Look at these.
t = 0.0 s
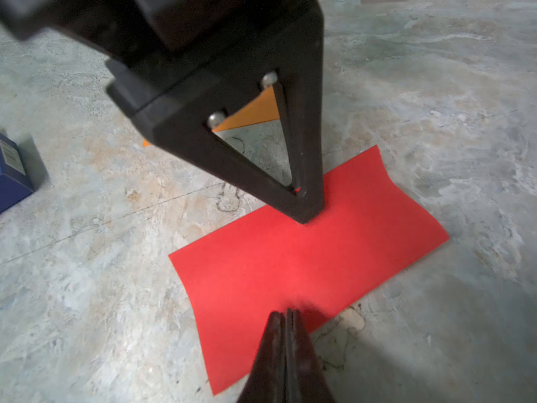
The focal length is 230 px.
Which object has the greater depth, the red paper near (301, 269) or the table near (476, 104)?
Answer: table
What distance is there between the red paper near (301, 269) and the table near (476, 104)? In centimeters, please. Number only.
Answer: 15.9
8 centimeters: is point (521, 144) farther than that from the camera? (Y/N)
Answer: Y
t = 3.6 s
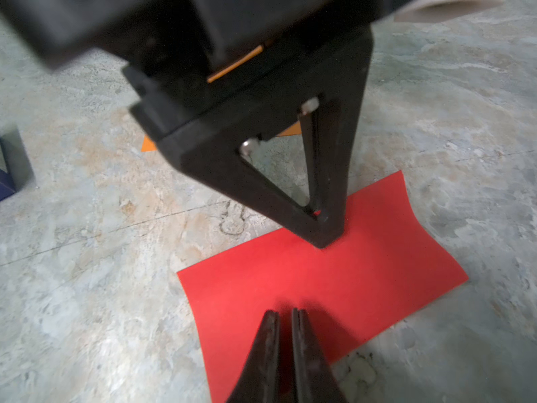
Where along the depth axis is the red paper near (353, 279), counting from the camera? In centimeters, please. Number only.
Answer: 10.4
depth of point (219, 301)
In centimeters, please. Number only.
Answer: 10.5
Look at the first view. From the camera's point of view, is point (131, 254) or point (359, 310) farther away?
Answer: point (131, 254)
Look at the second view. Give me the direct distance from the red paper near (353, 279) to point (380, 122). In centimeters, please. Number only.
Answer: 10.6
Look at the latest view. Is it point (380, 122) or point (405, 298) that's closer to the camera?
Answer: point (405, 298)
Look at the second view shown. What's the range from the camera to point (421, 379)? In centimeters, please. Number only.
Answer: 8.5
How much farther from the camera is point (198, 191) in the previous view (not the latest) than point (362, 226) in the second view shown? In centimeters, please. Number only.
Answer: 2.7
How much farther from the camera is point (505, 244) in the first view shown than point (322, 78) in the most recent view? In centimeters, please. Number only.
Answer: 3.8
